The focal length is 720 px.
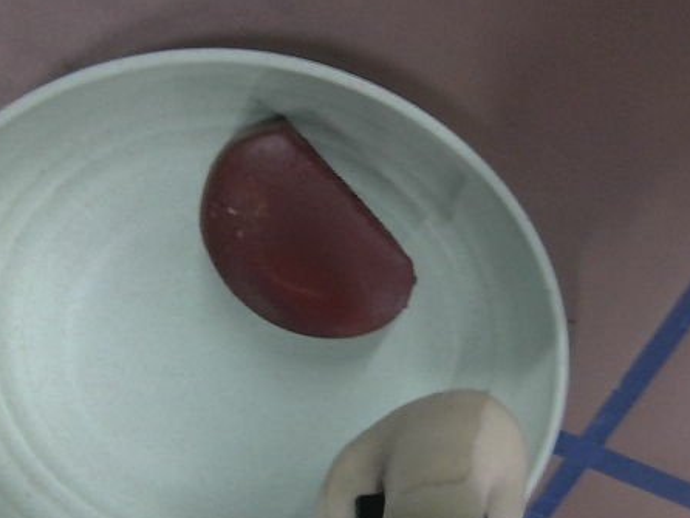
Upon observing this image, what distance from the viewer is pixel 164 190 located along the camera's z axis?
21.1 cm

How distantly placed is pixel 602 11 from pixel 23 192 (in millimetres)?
169

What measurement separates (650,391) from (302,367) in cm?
12.0

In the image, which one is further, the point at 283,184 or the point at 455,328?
the point at 455,328

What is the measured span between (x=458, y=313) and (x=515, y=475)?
0.231ft

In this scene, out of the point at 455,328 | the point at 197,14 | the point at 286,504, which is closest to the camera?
the point at 197,14

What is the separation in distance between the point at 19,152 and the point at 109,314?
58 mm

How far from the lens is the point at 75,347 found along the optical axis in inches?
8.98

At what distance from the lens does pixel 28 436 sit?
0.777 feet

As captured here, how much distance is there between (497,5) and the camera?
0.197m

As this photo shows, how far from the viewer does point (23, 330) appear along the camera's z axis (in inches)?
8.80

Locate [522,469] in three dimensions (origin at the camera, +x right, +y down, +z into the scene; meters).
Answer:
(0.042, 0.050, 0.167)

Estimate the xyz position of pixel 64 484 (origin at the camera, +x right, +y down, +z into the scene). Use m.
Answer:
(-0.095, 0.077, 0.244)

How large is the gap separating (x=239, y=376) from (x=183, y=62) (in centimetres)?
10.4

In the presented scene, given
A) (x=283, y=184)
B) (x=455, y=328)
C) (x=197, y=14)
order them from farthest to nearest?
(x=455, y=328), (x=197, y=14), (x=283, y=184)

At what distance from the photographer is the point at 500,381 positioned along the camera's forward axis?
227mm

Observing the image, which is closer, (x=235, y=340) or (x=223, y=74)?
(x=223, y=74)

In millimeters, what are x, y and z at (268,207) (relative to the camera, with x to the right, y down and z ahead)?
(-19, -12, 175)

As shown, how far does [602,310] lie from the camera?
0.760ft

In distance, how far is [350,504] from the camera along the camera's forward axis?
16.2 centimetres

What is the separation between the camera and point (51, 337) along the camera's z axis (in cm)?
22.6

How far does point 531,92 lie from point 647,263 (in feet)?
0.225

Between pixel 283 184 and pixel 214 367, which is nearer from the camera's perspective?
pixel 283 184
